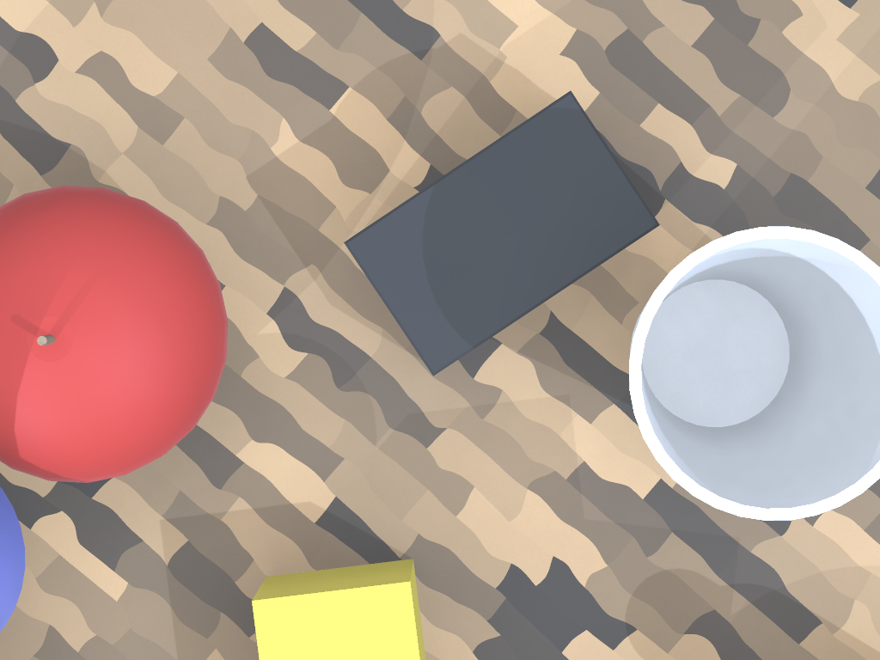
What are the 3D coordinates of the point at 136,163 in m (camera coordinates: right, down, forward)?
(-0.092, -0.051, 0.582)

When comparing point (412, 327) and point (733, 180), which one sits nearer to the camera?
point (412, 327)

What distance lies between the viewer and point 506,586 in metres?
0.585

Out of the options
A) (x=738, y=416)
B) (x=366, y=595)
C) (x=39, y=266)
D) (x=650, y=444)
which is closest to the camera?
(x=650, y=444)

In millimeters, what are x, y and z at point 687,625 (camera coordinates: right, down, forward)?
(76, 90, 585)

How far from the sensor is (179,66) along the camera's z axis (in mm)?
581

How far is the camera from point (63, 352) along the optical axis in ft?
1.659

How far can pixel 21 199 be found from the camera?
529 millimetres

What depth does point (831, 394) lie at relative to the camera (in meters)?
0.530

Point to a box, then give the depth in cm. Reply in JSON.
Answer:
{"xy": [502, 233], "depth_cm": 53.8}

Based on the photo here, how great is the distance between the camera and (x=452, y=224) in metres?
0.538

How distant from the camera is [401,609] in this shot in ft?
1.783

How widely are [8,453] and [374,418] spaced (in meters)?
0.116

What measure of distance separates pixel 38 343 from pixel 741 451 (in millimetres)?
197

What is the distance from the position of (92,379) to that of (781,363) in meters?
0.208

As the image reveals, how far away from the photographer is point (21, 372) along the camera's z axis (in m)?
0.507

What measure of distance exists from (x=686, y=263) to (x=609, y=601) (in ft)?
0.503

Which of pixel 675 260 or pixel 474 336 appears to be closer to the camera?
pixel 474 336
